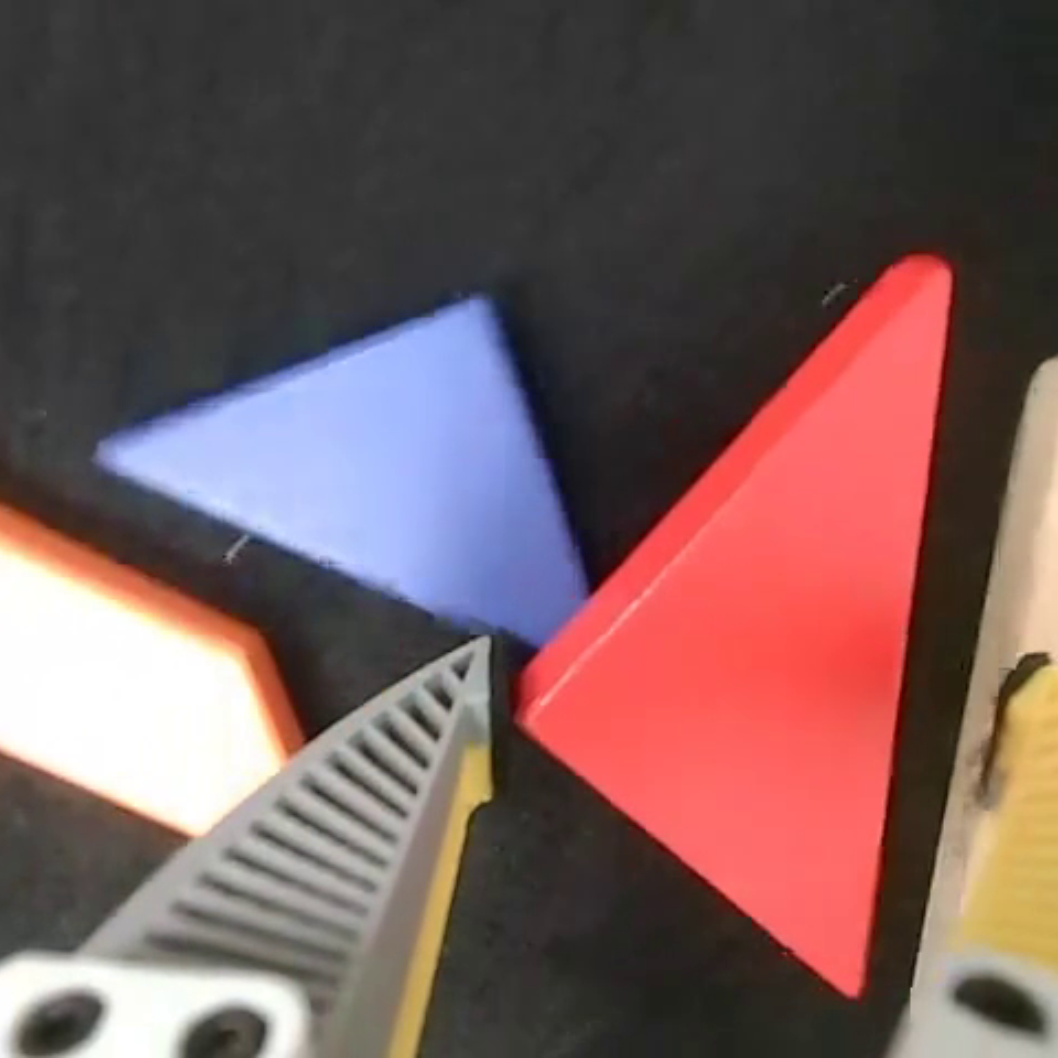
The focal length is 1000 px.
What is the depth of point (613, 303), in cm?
11.6
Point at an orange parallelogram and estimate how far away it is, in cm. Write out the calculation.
Position in the image: (69, 664)
Endpoints: (11, 755), (107, 559)
Size in the image = √((107 − 11)² + (755 − 559)²) = 218 px
Actual size ≈ 2.7 cm
Distance from the camera = focal length × actual size ÷ size in the image = 1000 × 2.7 ÷ 218 = 12.4 cm
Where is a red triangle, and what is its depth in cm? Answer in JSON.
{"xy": [785, 554], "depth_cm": 11.6}
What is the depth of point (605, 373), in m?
0.119
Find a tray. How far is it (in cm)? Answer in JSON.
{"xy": [1021, 494], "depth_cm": 12.0}
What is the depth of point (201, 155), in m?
0.113
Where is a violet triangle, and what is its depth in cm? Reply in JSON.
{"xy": [378, 477], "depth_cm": 11.8}
